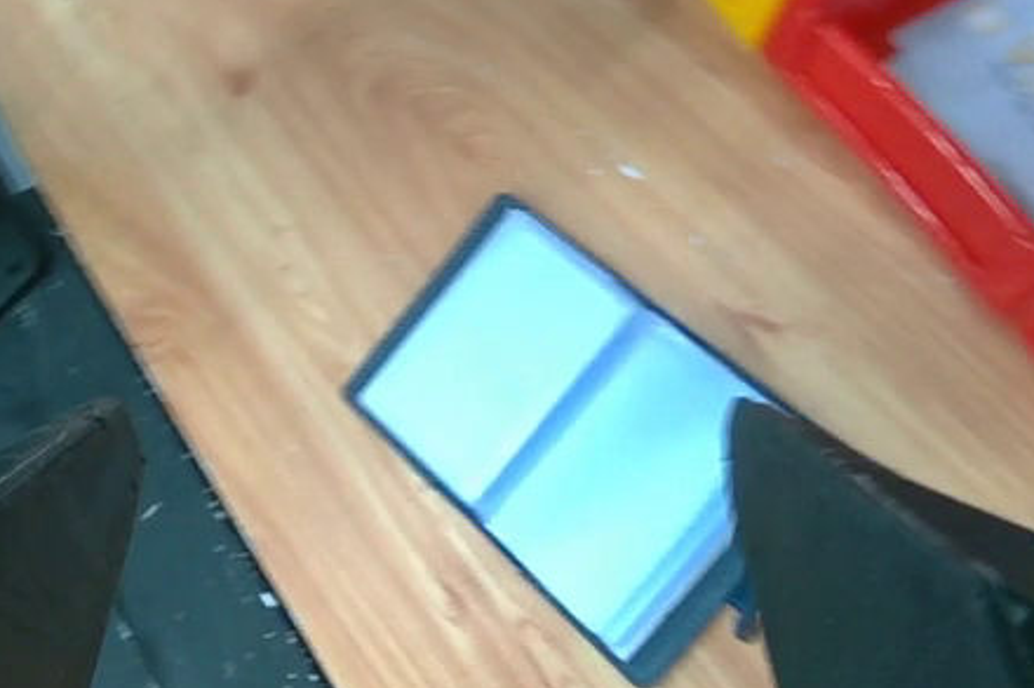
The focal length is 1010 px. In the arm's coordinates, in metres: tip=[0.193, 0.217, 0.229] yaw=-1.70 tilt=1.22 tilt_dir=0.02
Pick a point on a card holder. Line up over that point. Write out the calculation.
Card holder: at (536, 388)
Going straight down, the gripper lands at: (660, 535)
Offset right in the picture ~ -0.041 m
Offset up in the picture ~ 0.053 m
Picture right, in the arm's axes = (cos(yaw), sin(yaw)) = (cos(-1.70), sin(-1.70)) = (-0.129, -0.992)
Picture up, in the arm's axes = (-sin(yaw), cos(yaw)) = (0.992, -0.129)
Move = offset right * picture right + offset up * picture up = -0.041 * (-0.129, -0.992) + 0.053 * (0.992, -0.129) = (0.058, 0.034) m
Goal = tip + move = (0.193, 0.217) + (0.058, 0.034) = (0.251, 0.251) m
Length of the move = sqrt(0.058**2 + 0.034**2) = 0.067 m
Lined up already (within 0.02 m)? 0.067 >= 0.02, so no
